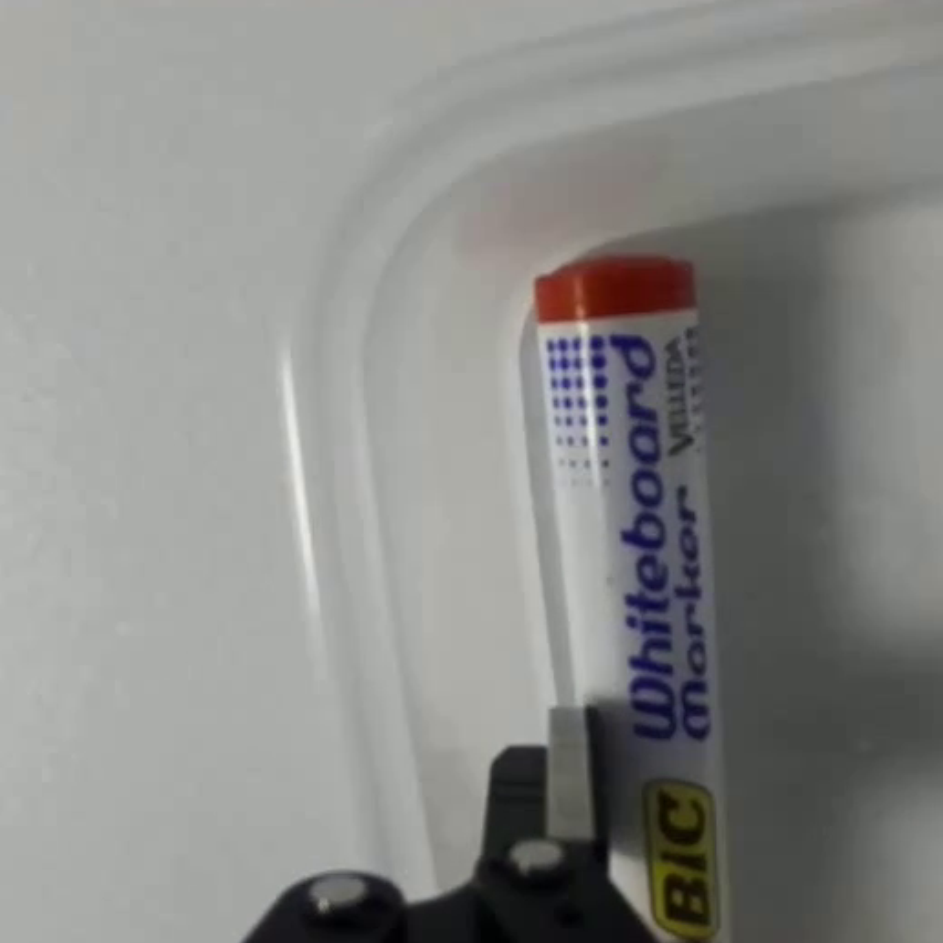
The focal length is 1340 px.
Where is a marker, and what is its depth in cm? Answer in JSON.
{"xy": [613, 300], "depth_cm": 15.8}
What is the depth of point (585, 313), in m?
0.158
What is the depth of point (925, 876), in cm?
19.3
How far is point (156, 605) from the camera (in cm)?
18.8
